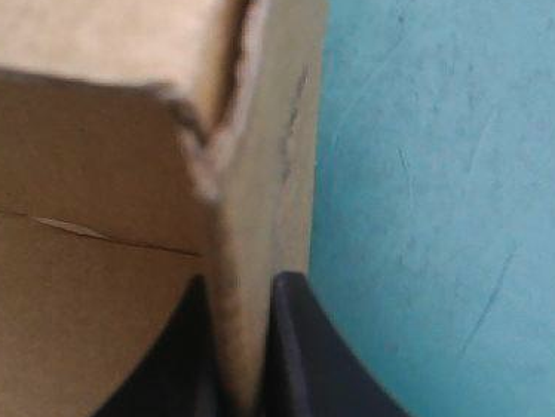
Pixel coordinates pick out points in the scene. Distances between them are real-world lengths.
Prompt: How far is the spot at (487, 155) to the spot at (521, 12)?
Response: Around 5.5 centimeters

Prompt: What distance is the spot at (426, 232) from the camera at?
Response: Around 25.7 centimeters

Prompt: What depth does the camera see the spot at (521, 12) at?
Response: Around 26.6 centimeters

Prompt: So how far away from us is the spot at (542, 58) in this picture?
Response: Around 26.2 centimeters

